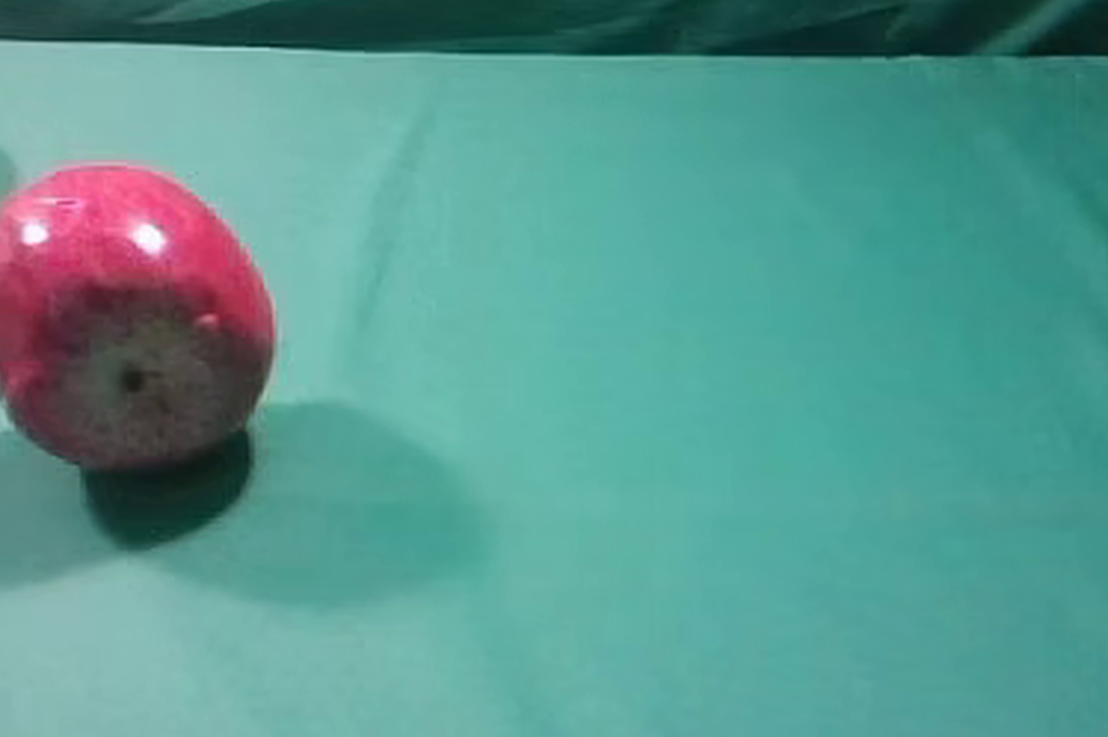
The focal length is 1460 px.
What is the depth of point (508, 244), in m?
0.522
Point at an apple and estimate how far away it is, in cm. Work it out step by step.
Position in the image: (119, 315)
Edges: (48, 174), (190, 457)
Apparent size = sqrt((190 - 48)^2 + (457 - 174)^2) = 317 px
Actual size: about 8.0 cm
Distance from the camera = focal length * actual size / apparent size = 1460 * 8.0 / 317 = 36.8 cm
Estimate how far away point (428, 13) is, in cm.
70.4
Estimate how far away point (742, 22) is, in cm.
70.0
